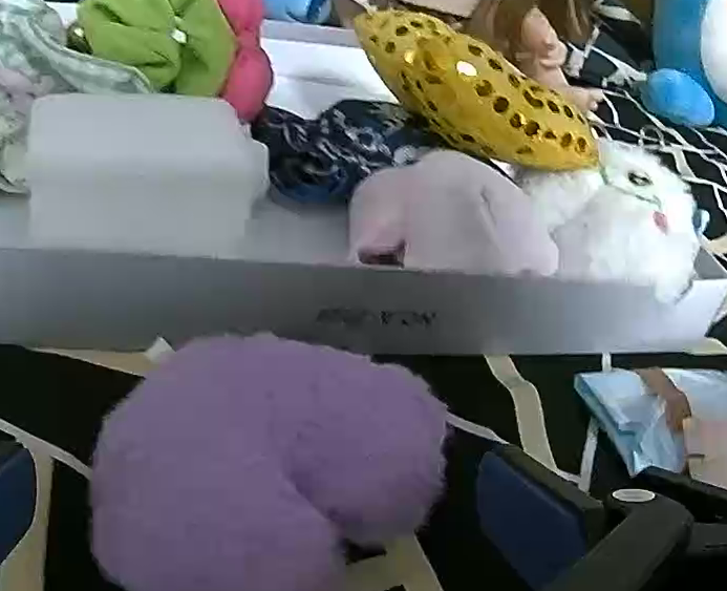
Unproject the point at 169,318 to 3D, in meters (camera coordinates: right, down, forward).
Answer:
(-0.054, 0.007, 0.214)

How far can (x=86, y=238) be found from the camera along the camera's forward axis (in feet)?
0.654

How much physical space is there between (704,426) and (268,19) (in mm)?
329

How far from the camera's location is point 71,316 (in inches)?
8.04

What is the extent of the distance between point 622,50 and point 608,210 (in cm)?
37.6

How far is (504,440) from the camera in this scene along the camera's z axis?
226mm

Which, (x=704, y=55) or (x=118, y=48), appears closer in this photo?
(x=118, y=48)

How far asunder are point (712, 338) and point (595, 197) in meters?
0.083

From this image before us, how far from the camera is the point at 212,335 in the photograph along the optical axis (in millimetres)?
222

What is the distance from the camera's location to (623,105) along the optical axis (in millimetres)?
550

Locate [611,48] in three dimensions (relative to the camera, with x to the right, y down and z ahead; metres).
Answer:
(0.204, -0.195, 0.589)

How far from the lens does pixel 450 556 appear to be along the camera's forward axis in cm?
18.8

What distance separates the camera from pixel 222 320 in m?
0.220

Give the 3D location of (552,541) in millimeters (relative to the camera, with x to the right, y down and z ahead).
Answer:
(29, 36, 110)

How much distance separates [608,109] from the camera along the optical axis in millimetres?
532

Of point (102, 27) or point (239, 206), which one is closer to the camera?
point (239, 206)

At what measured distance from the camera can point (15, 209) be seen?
252mm

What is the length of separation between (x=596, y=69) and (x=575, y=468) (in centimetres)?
42.7

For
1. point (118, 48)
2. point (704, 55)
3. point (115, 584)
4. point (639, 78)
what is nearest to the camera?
point (115, 584)

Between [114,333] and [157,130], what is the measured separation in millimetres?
59

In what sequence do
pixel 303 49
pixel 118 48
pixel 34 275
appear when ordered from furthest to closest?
pixel 303 49
pixel 118 48
pixel 34 275

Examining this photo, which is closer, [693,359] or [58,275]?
[58,275]

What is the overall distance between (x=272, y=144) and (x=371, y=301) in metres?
0.096
